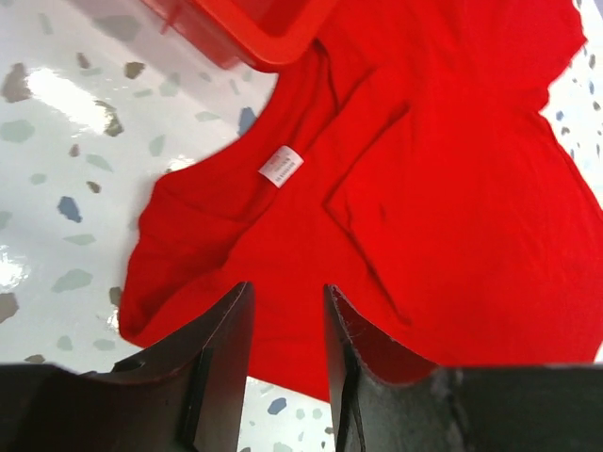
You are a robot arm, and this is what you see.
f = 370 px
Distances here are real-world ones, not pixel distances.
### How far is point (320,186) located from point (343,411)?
Approximately 21.0 cm

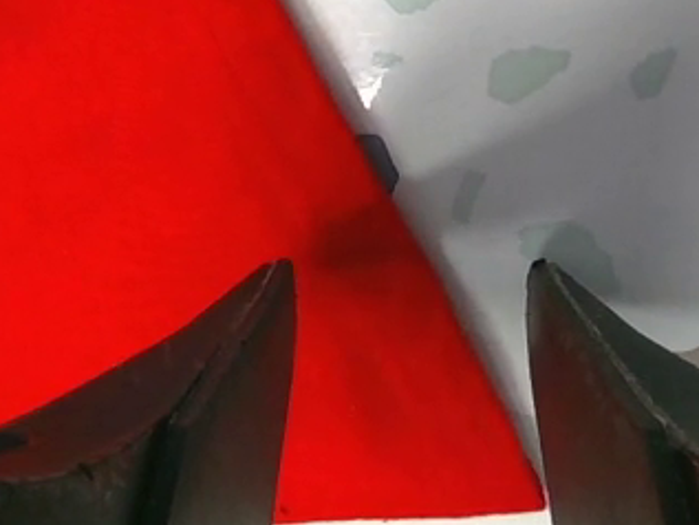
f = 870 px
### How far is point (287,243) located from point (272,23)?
Approximately 4.3 cm

